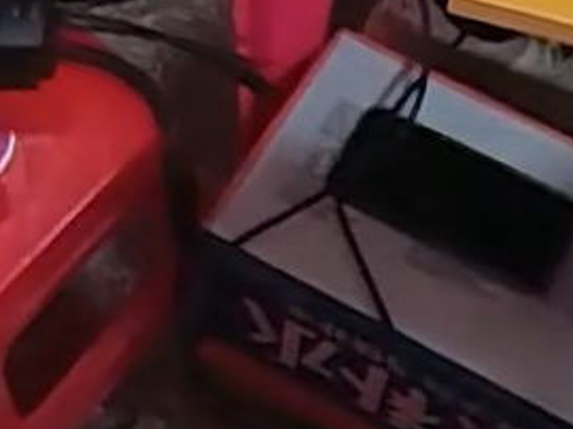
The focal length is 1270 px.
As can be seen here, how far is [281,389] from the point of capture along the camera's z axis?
955 millimetres

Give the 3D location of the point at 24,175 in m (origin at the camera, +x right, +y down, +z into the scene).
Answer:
(-0.162, -0.024, 0.784)

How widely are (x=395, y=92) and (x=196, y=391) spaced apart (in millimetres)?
272

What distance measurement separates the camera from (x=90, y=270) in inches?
40.45

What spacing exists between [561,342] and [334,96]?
0.23 m

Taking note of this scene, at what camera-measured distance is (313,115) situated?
87.2 cm

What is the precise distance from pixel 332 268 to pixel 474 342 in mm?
103

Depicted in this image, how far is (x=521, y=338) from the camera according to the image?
2.685ft

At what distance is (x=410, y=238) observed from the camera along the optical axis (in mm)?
851

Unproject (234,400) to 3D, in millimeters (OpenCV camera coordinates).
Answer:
(-39, 139, 962)

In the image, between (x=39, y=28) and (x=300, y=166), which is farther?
(x=300, y=166)

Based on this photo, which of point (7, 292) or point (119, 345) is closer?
point (7, 292)

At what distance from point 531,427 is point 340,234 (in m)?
0.17

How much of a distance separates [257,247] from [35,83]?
0.590 ft

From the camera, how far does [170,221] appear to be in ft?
2.77

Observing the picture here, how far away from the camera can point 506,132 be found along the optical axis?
886mm

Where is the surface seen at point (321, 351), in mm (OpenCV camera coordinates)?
(24, 93, 872)

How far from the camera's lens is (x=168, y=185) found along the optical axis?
82.7cm

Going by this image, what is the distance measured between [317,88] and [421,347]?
0.638 feet

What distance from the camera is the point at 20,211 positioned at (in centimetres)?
77.4
